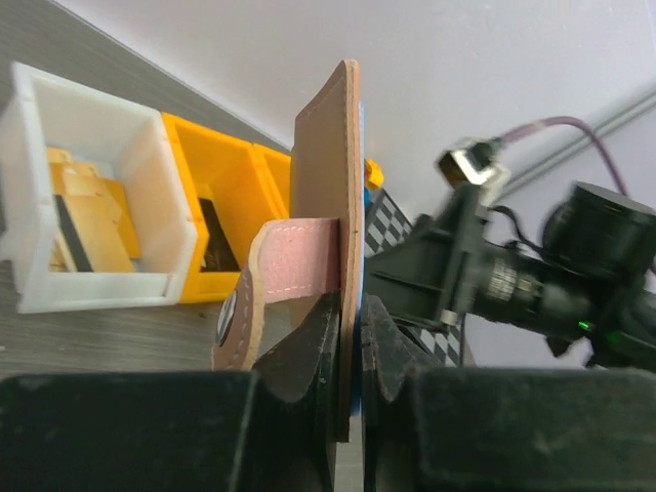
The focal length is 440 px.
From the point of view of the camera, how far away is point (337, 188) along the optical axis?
4.79 inches

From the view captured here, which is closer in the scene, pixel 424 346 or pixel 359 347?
pixel 359 347

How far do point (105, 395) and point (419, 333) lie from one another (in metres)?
0.73

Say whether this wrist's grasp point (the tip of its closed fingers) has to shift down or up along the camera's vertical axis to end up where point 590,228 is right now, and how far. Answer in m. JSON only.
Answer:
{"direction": "up", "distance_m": 0.031}

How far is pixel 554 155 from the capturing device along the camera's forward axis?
3.073 feet

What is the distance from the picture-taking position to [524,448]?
1.17 inches

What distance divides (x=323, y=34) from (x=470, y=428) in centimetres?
68.6

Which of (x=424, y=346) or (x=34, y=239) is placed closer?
(x=34, y=239)

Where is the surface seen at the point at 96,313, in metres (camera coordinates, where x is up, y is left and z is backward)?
(-0.055, 0.187, -0.371)

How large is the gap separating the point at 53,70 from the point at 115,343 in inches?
11.75

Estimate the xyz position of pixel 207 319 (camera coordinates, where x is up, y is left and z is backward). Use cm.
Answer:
(-7.3, 12.0, -45.1)

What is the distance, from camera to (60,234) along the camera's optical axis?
370mm

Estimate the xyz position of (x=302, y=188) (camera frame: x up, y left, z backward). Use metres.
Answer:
(0.020, 0.008, -0.152)

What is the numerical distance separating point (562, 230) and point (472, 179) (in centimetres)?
7.7

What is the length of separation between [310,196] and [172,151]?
1.018ft

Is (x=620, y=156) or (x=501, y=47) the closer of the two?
(x=501, y=47)

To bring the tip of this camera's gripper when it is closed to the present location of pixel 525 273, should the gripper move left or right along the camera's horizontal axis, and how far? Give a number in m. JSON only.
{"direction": "right", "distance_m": 0.136}

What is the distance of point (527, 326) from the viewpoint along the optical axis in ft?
1.05

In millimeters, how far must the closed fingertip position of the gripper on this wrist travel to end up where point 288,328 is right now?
388

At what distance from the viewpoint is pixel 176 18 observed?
58.7 centimetres

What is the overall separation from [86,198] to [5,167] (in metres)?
0.06

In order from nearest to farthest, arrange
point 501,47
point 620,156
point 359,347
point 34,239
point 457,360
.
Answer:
point 359,347 → point 34,239 → point 501,47 → point 457,360 → point 620,156

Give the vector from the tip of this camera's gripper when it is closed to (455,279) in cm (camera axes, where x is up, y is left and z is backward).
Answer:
(-0.3, -7.9, -13.9)

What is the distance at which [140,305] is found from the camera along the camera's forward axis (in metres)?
0.37

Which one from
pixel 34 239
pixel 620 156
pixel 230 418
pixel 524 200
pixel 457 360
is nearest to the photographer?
pixel 230 418

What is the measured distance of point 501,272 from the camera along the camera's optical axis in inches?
11.96

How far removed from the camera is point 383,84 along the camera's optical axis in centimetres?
72.9
